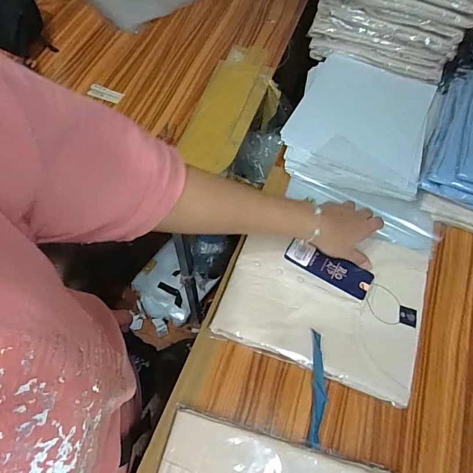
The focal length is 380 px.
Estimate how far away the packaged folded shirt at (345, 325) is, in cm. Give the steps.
Edges: (236, 260), (419, 333)
Actual size ≈ 26.4 cm
Size in pixels = √((419 - 236)² + (333 - 260)²) = 197 px
Depth = focal length · actual size / size in pixels = 380 · 26.4 / 197 = 50.9 cm
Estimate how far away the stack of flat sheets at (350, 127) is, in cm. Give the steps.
Edges: (282, 128), (421, 163)
Actual size ≈ 25.0 cm
Size in pixels = √((421 - 282)² + (163 - 128)²) = 143 px
Depth = focal length · actual size / size in pixels = 380 · 25.0 / 143 = 66.4 cm
